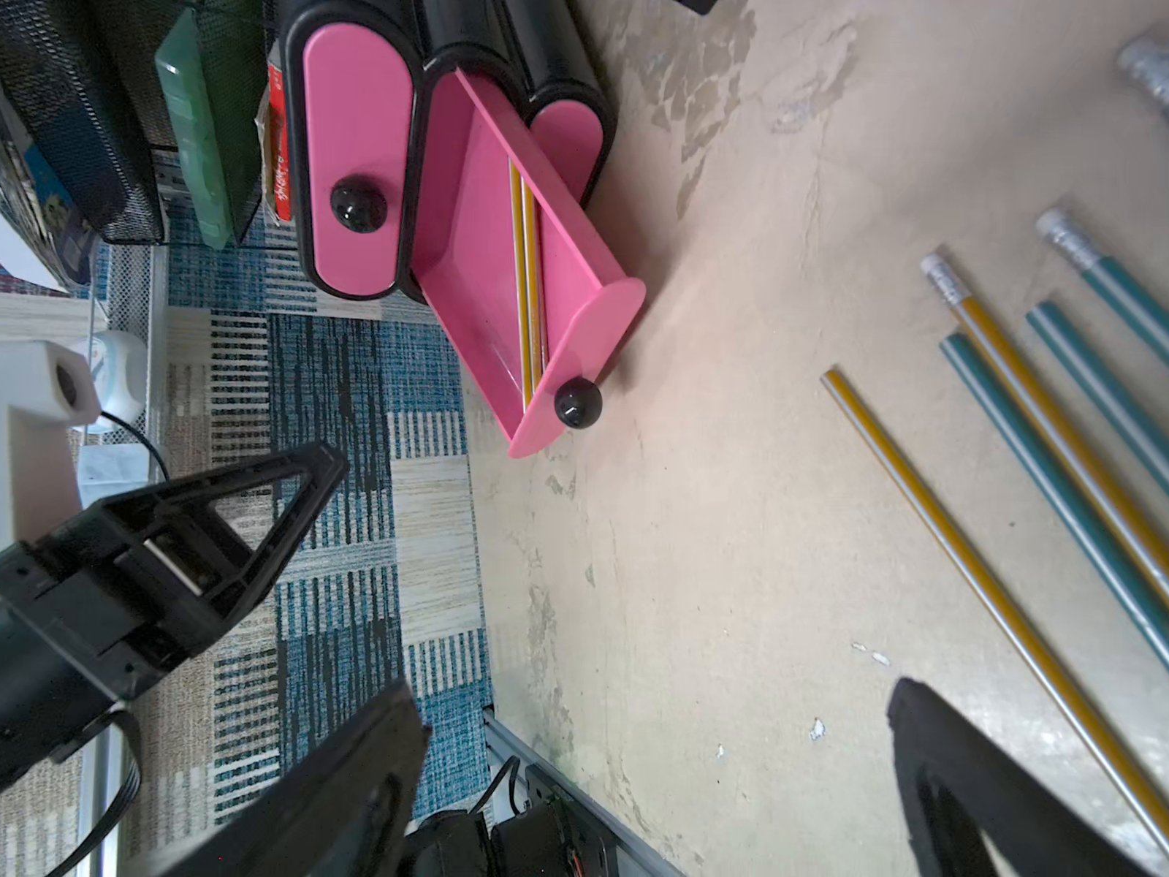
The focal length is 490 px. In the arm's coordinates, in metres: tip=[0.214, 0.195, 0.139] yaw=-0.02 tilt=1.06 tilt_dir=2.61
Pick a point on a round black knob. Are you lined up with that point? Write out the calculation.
Round black knob: at (357, 202)
Spot straight below the gripper: (972, 599)
Gap right in the image: about -0.275 m
Gap up in the image: about 0.178 m
Image right, in the arm's axes = (cos(yaw), sin(yaw)) = (cos(-0.02), sin(-0.02)) = (1.000, -0.020)
Image up, in the arm's axes = (-sin(yaw), cos(yaw)) = (0.020, 1.000)
Move = gap right * image right + gap up * image up = -0.275 * (1.000, -0.020) + 0.178 * (0.020, 1.000) = (-0.271, 0.183) m
Goal = tip + move = (0.214, 0.195) + (-0.271, 0.183) = (-0.057, 0.378) m
Length of the move = sqrt((-0.271)^2 + 0.183^2) = 0.327 m
Lined up (within 0.02 m)? 0.327 >= 0.02, so no
